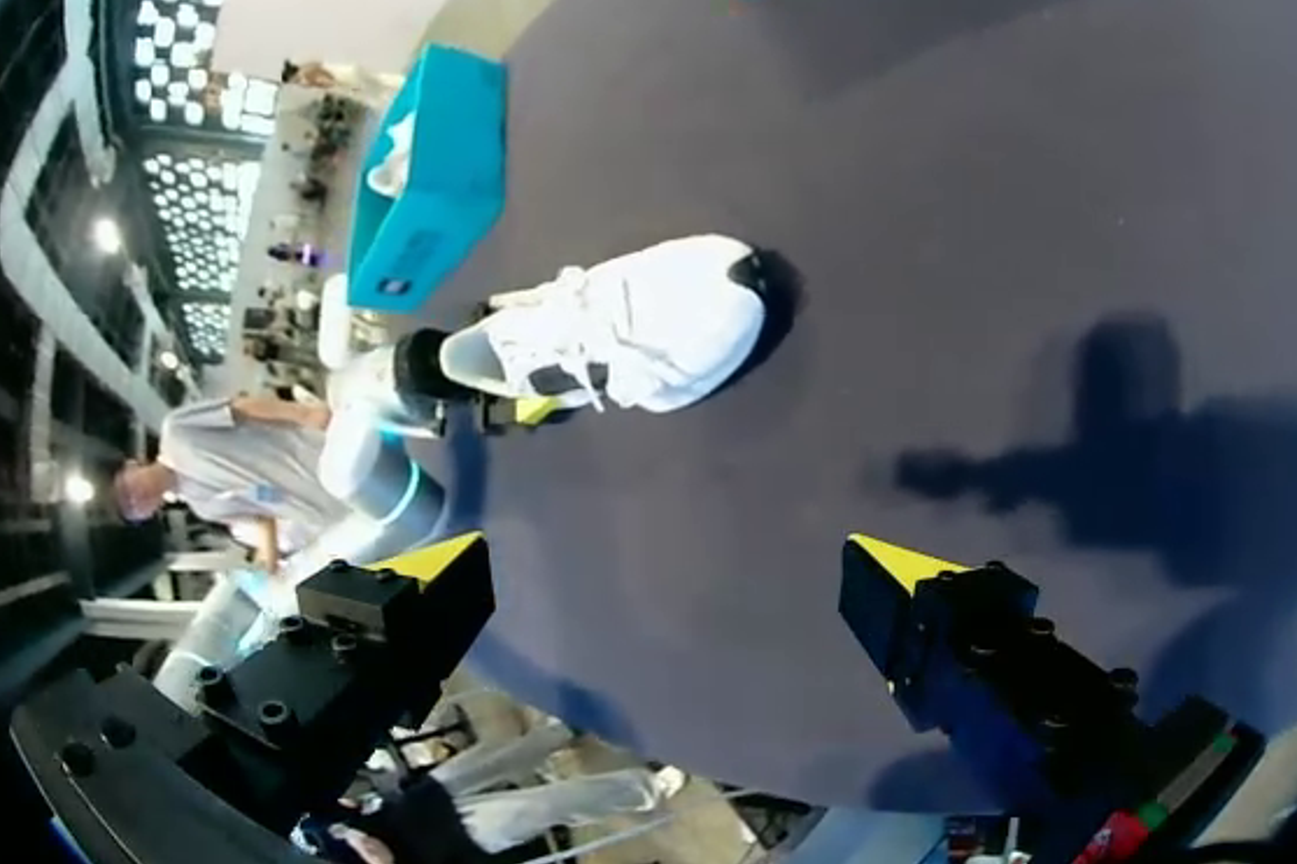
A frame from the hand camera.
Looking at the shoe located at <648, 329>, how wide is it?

I'd estimate 9.7 cm.

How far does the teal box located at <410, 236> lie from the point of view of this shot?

It's about 58.6 cm away.

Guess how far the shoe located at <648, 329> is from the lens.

30.4 cm.

